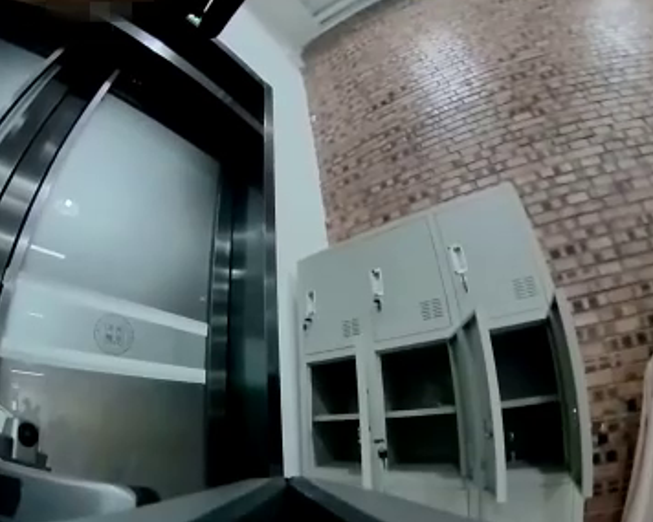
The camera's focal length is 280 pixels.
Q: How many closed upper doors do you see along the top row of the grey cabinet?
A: Three doors
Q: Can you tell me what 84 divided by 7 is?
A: 84 divided by 7 is 12.
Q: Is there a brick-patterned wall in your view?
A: Yes, there is a brick-patterned wall behind the grey cabinet.
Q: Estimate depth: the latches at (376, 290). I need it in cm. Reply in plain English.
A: It's about 103.7cm away.
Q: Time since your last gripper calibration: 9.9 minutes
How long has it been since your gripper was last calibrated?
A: 9.9 minutes
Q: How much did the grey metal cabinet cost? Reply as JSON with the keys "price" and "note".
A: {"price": null, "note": "The cabinet's price can't be told from the photo."}
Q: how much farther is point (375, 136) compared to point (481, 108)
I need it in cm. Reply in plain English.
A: By about 37.0cm.
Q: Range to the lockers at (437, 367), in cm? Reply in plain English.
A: I'd say 93.1cm.
